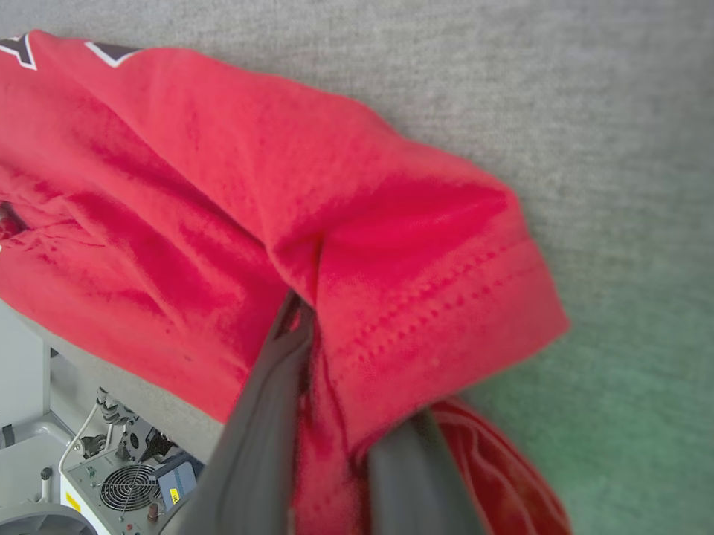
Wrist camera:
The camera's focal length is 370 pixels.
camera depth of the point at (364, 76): 84 mm.
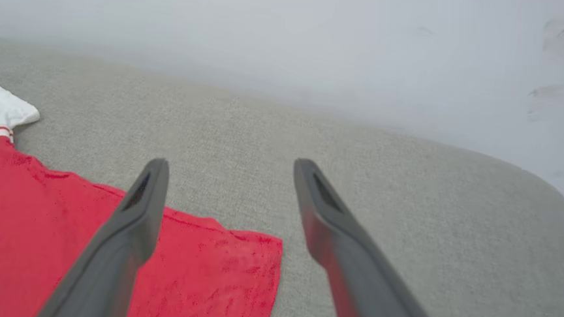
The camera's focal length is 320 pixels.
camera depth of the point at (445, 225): 325 mm.
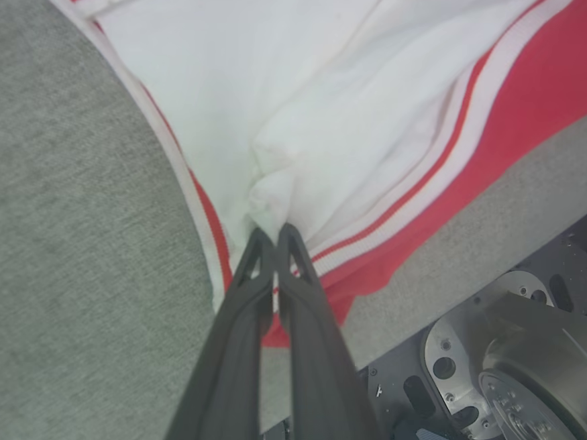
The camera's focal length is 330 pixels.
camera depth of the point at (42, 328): 110 mm.
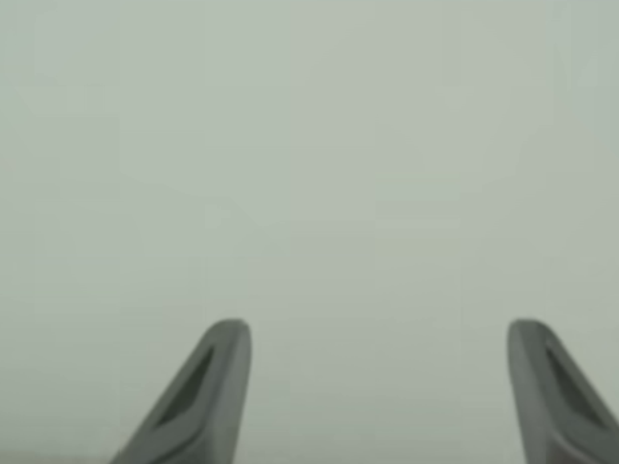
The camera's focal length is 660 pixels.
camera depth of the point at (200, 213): 686 mm.
